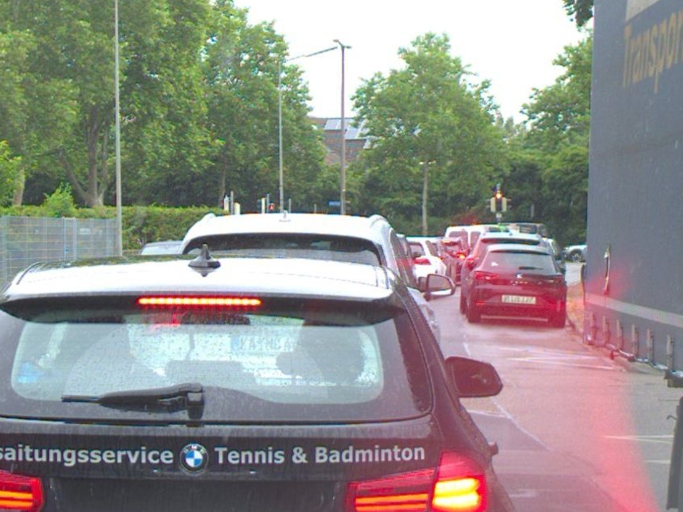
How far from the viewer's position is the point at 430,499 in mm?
7110

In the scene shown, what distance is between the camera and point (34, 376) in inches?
346

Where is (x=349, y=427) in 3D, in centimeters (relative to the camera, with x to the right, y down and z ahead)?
(2, 43, 709)

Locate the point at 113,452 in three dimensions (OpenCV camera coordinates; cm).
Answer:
(-57, 50, 702)

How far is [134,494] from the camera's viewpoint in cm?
707

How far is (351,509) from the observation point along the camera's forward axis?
709 cm

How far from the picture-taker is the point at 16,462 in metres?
7.09

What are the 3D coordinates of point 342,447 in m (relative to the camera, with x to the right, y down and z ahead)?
(0.00, 0.49, 7.14)

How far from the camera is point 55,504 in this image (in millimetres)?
7090

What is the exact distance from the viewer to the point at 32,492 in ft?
23.1

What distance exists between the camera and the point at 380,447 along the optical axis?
7060 mm

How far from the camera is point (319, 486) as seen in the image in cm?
700
